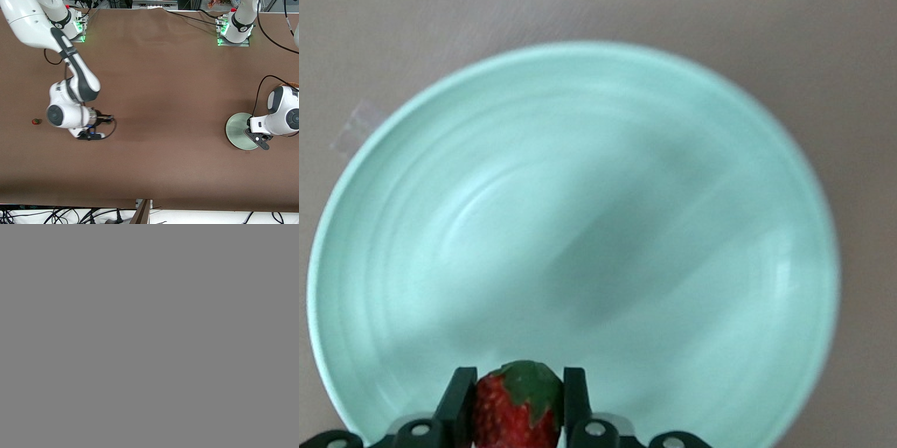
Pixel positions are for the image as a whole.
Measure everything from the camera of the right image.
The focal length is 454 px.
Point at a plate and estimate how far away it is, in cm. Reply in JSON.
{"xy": [578, 219], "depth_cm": 18.2}
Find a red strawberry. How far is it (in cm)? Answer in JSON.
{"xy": [516, 423], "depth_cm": 12.9}
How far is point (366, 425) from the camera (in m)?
0.178
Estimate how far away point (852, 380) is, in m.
0.211
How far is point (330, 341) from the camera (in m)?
0.171
